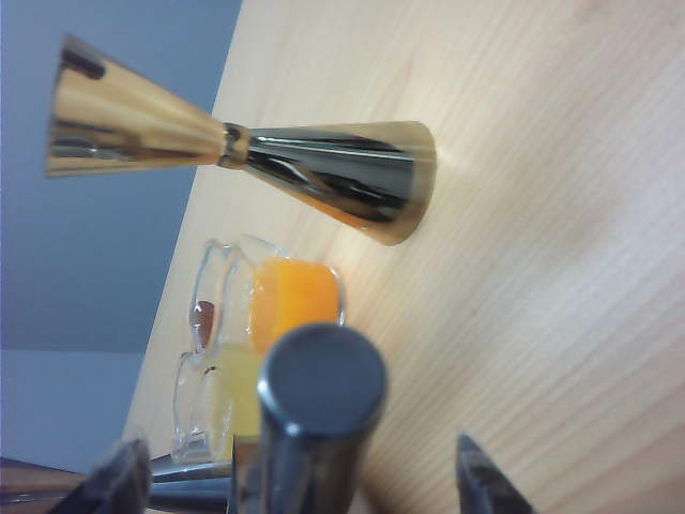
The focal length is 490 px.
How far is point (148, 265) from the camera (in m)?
2.326
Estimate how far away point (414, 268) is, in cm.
18.9
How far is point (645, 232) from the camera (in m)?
0.112
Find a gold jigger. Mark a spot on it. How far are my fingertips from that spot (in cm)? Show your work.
Where the fingertips would meet: at (303, 445), depth ≈ 9.6 cm
Gold jigger: at (367, 174), depth ≈ 18.0 cm
Forward = object depth - fingertip depth = 18.0 - 9.6 = 8.4 cm
Right of the fingertips ≈ 1.6 cm
Down from the fingertips ≈ -6.7 cm
Total distance = √(forward² + right² + down²) = √(8.4² + 1.6² + (-6.7)²) = 10.9 cm
